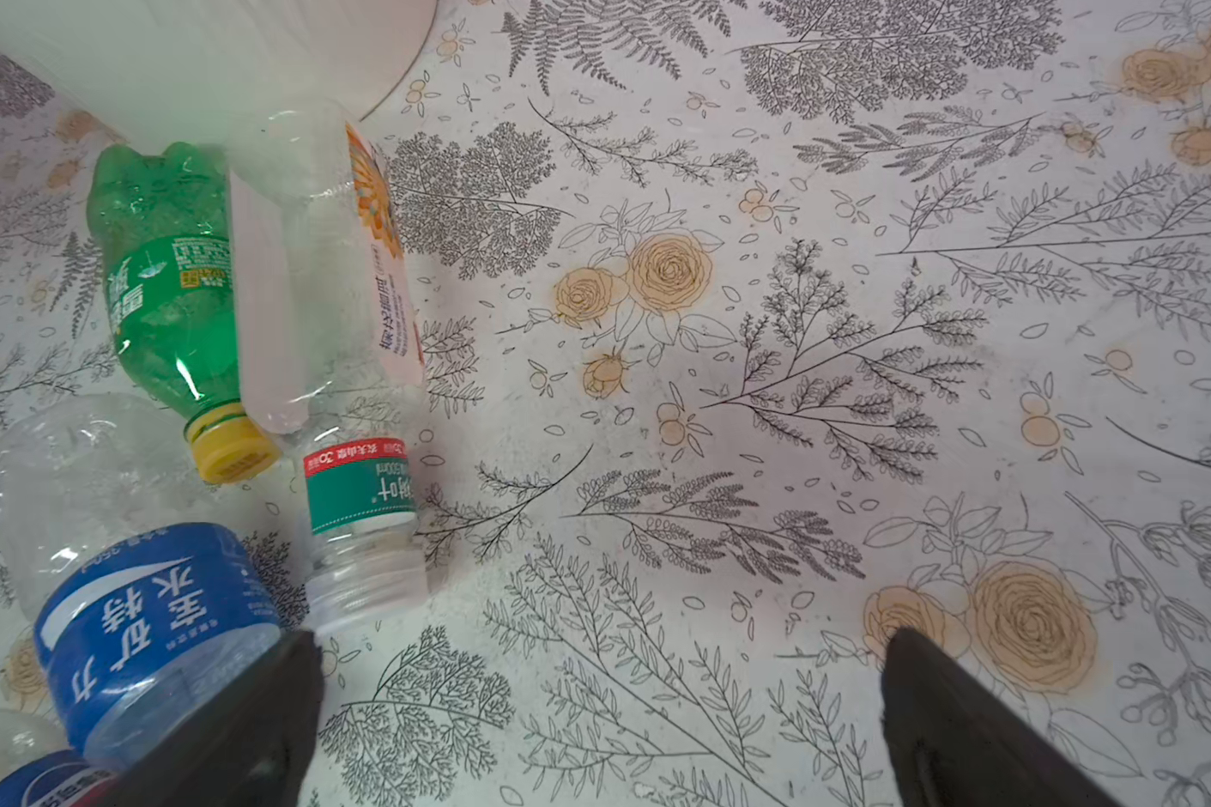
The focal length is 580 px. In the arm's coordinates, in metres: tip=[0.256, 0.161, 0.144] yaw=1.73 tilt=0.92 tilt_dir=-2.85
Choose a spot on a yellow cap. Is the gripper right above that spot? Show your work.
Yellow cap: pixel (231, 448)
Going straight down, the gripper lands at: (657, 646)
Gap right in the image ≈ -0.162 m
Gap up in the image ≈ 0.068 m
Image right, in the arm's axes = (cos(yaw), sin(yaw)) = (cos(1.73), sin(1.73)) = (-0.159, 0.987)
Image up, in the arm's axes = (-sin(yaw), cos(yaw)) = (-0.987, -0.159)
Move = gap right · image right + gap up · image up = -0.162 · (-0.159, 0.987) + 0.068 · (-0.987, -0.159) = (-0.041, -0.171) m
New position = tip + move = (0.256, 0.161) + (-0.041, -0.171) = (0.215, -0.010) m
Distance to move = √((-0.041)² + (-0.171)²) = 0.176 m
Lined up (within 0.02 m)? 0.176 ≥ 0.02, so no
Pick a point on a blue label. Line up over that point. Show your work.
Blue label: pixel (168, 591)
Going straight down, the gripper lands at: (657, 646)
Gap right in the image ≈ -0.160 m
Gap up in the image ≈ 0.018 m
Image right, in the arm's axes = (cos(yaw), sin(yaw)) = (cos(1.73), sin(1.73)) = (-0.159, 0.987)
Image up, in the arm's axes = (-sin(yaw), cos(yaw)) = (-0.987, -0.159)
Move = gap right · image right + gap up · image up = -0.160 · (-0.159, 0.987) + 0.018 · (-0.987, -0.159) = (0.008, -0.161) m
New position = tip + move = (0.256, 0.161) + (0.008, -0.161) = (0.264, 0.000) m
Distance to move = √(0.008² + (-0.161)²) = 0.161 m
Lined up before the move (within 0.02 m)? 0.161 ≥ 0.02, so no
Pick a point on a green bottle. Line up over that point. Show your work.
Green bottle: pixel (157, 205)
Going straight down, the gripper lands at: (657, 646)
Gap right in the image ≈ -0.213 m
Gap up in the image ≈ 0.169 m
Image right, in the arm's axes = (cos(yaw), sin(yaw)) = (cos(1.73), sin(1.73)) = (-0.159, 0.987)
Image up, in the arm's axes = (-sin(yaw), cos(yaw)) = (-0.987, -0.159)
Move = gap right · image right + gap up · image up = -0.213 · (-0.159, 0.987) + 0.169 · (-0.987, -0.159) = (-0.133, -0.237) m
New position = tip + move = (0.256, 0.161) + (-0.133, -0.237) = (0.123, -0.076) m
Distance to move = √((-0.133)² + (-0.237)²) = 0.272 m
Lined up before the move (within 0.02 m)? 0.272 ≥ 0.02, so no
